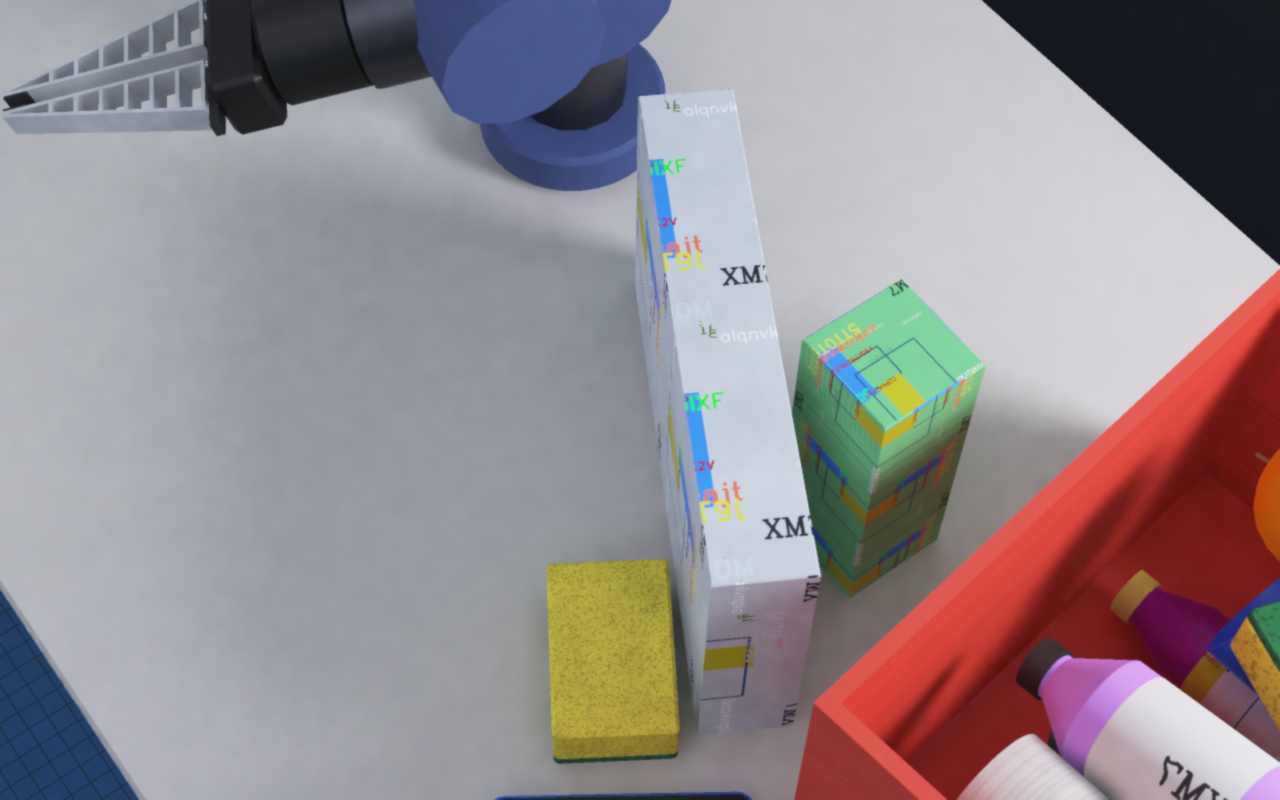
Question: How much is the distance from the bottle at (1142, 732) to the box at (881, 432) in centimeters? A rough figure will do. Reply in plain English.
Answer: It's about 20 centimeters.

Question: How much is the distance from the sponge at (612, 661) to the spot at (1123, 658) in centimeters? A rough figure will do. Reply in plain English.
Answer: It's about 30 centimeters.

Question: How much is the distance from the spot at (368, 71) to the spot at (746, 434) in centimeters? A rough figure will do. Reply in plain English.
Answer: It's about 29 centimeters.

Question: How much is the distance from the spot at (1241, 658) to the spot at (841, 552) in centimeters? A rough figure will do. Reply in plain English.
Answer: It's about 24 centimeters.

